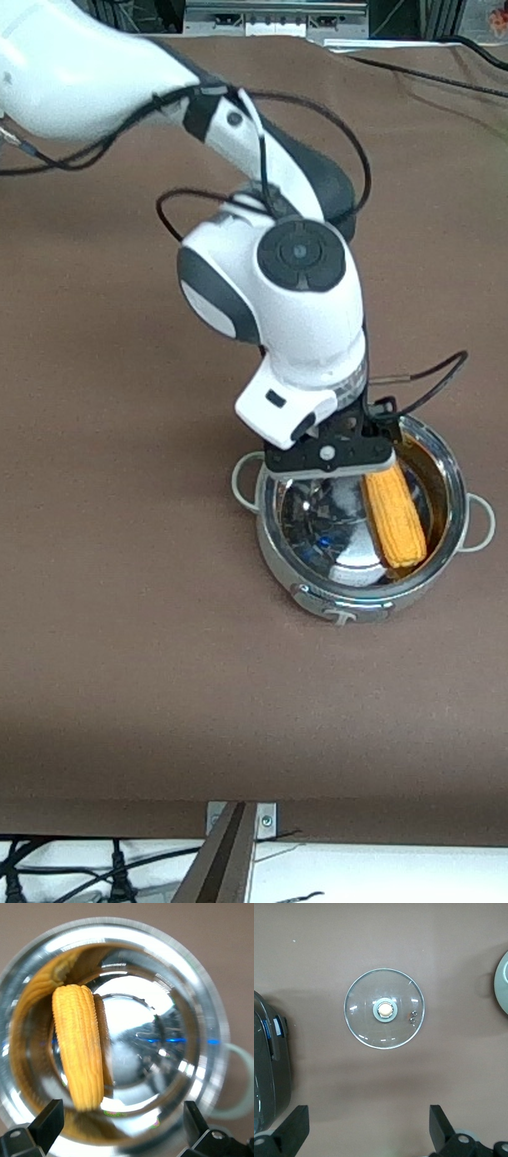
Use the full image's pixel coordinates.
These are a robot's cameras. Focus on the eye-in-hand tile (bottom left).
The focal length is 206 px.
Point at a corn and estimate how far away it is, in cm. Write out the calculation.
Location: (77, 1051)
Opposite edges: (69, 984), (91, 1109)
Span in the image = √((91 − 69)² + (1109 − 984)²) = 127 px
Actual span ≈ 15.2 cm
Depth = focal length × actual span / span in the image = 206 × 15.2 / 127 = 24.7 cm
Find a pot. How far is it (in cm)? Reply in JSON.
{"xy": [206, 998], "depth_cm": 18.1}
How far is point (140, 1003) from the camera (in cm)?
29.7
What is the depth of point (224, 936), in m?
0.310
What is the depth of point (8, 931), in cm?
35.7
